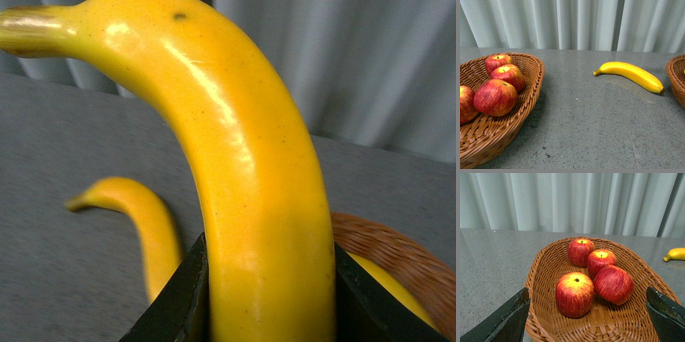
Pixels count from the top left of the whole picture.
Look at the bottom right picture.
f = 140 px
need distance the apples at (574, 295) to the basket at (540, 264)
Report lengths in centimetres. 11.7cm.
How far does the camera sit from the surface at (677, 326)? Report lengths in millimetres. 71mm.
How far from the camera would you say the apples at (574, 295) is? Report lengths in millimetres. 217mm.
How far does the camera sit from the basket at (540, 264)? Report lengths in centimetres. 29.9cm.
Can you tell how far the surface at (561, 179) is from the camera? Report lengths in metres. 0.549m.
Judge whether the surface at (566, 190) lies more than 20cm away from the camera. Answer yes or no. Yes.
